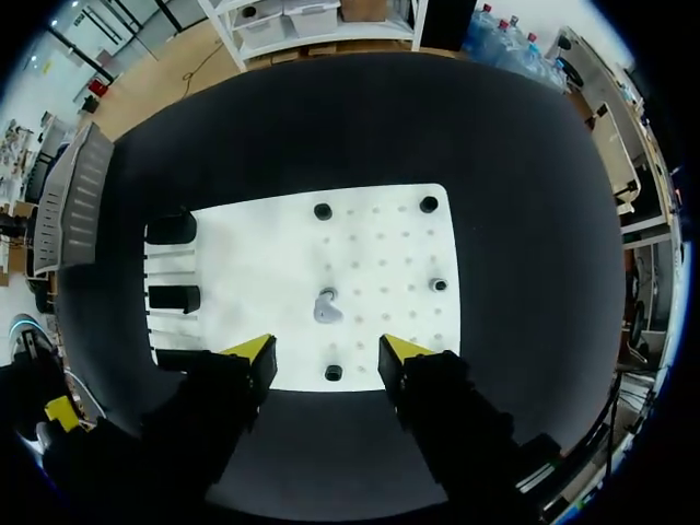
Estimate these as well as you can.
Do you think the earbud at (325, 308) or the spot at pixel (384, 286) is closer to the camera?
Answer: It looks like the earbud at (325, 308) is nearer.
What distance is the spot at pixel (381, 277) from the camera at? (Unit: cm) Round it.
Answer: Estimated at 17 centimeters.
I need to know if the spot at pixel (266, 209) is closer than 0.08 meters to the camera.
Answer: No
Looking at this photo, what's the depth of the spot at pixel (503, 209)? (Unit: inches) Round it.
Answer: 6 inches from the camera.
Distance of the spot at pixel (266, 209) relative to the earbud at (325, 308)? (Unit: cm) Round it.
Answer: I get 9 centimeters.
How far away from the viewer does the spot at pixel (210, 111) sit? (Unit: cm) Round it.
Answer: It's 21 centimeters away.
